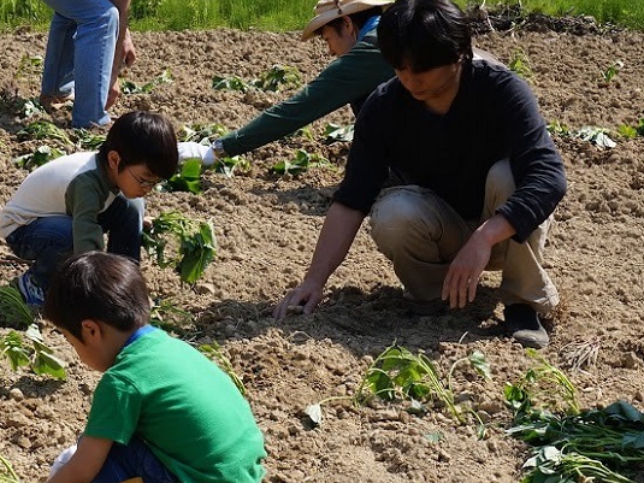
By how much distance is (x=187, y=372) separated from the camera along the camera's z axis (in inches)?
145

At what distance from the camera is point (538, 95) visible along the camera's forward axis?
7.98m

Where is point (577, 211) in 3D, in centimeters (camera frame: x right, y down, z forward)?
(112, -13, 662)

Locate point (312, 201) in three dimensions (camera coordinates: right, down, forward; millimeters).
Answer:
(-44, -178, 6624)

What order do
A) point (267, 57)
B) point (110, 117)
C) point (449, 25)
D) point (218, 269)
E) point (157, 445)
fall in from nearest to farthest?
point (157, 445) < point (449, 25) < point (218, 269) < point (110, 117) < point (267, 57)

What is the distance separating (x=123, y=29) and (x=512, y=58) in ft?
7.77

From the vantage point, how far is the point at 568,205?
264 inches

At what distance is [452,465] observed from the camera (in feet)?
14.2

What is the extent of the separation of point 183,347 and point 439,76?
1553mm

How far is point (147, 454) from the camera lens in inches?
146

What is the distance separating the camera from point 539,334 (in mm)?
5226

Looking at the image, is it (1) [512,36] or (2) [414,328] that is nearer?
(2) [414,328]

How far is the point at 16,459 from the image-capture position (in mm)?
4252

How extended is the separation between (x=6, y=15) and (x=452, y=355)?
17.2 feet

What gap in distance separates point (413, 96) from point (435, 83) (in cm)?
32

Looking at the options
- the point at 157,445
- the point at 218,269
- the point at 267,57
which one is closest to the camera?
the point at 157,445

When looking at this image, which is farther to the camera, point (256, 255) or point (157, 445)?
point (256, 255)

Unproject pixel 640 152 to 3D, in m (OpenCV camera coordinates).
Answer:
(1.53, -0.43, 7.27)

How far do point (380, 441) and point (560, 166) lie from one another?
50.1 inches

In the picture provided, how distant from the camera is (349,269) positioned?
588 cm

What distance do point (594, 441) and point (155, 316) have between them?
166 centimetres

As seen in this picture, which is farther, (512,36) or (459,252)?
(512,36)

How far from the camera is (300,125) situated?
20.1ft
